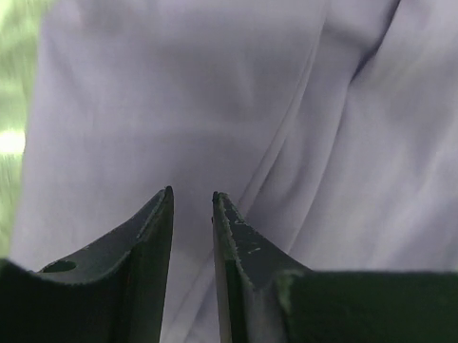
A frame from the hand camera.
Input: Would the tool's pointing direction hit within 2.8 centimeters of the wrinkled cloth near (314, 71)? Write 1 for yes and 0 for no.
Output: 0
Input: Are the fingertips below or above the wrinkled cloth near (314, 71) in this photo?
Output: below
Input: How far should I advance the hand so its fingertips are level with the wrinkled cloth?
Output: 4.9 centimeters
